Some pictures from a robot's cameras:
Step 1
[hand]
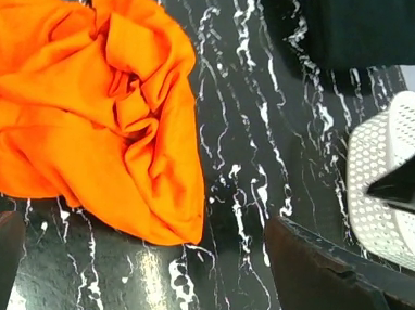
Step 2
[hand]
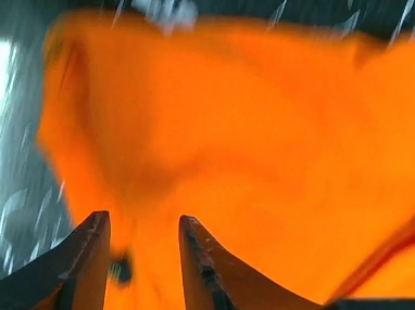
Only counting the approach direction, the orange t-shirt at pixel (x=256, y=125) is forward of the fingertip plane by 5 cm.
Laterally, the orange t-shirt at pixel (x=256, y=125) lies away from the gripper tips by 5 cm to the right.
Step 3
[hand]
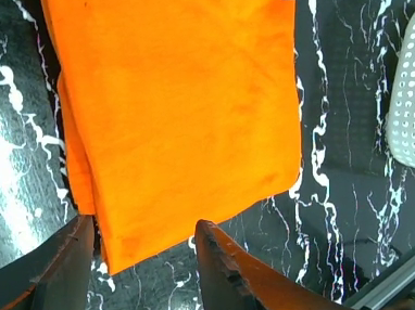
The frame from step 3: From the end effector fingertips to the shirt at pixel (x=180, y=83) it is 17 cm.
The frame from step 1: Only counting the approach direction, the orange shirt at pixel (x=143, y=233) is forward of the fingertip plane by 13 cm.
